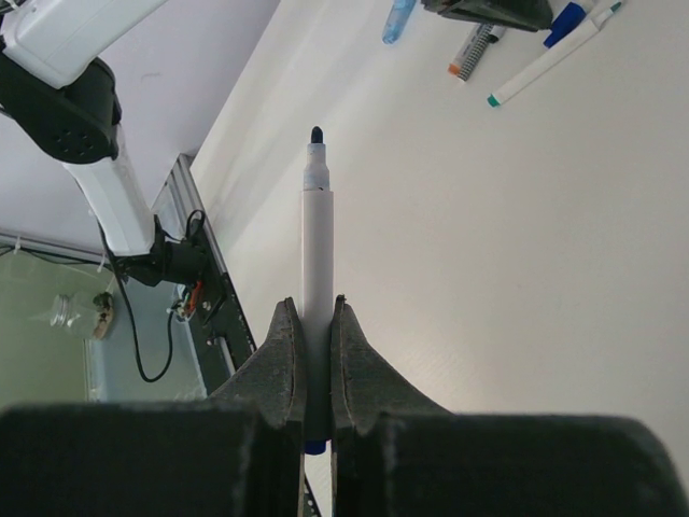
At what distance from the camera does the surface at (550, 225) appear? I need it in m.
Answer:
Roughly 0.352 m
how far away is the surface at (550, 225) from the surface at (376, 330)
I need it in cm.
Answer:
Roughly 18.5 cm
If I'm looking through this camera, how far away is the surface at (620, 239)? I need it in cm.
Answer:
Roughly 31.6 cm
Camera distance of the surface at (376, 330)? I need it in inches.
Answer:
Roughly 17.9 in
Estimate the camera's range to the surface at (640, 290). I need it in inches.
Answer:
Roughly 11.9 in
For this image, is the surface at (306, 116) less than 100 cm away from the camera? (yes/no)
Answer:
Yes
